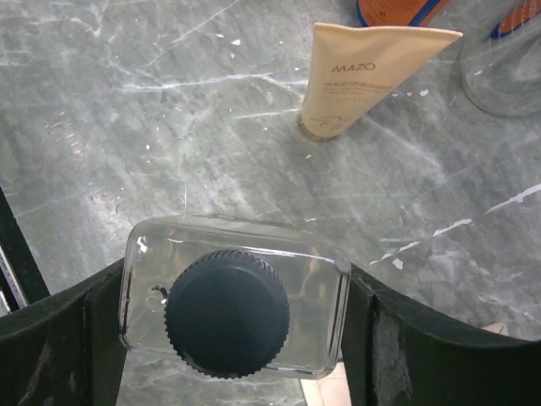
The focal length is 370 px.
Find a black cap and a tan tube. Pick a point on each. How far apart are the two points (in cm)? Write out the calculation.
Black cap: pixel (226, 308), depth ≈ 8.8 cm
Tan tube: pixel (358, 63), depth ≈ 15.4 cm
Difference in the image plane ≈ 10.1 cm
Depth difference = 15.4 - 8.8 = 6.6 cm
Total distance = √(difference in the image plane² + depth difference²) = √(10.1² + 6.6²) = 12.1 cm
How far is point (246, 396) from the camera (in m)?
0.285
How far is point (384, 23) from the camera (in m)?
0.248
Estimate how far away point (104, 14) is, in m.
0.275
